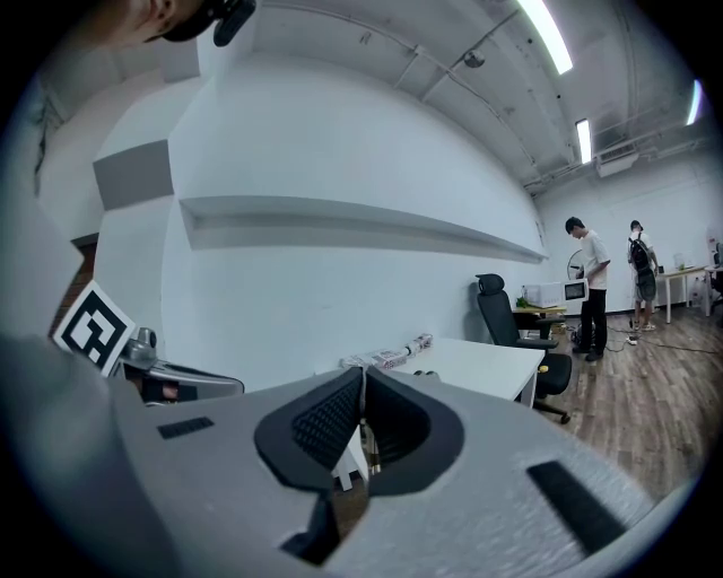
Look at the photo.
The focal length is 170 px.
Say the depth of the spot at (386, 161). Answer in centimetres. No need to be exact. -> 85cm.
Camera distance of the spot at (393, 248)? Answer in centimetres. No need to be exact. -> 98cm.
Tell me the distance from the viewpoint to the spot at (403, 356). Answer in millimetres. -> 717mm.
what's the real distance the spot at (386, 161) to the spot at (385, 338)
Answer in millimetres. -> 993mm.
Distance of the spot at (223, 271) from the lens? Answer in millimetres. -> 603mm.
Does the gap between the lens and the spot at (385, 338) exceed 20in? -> Yes.
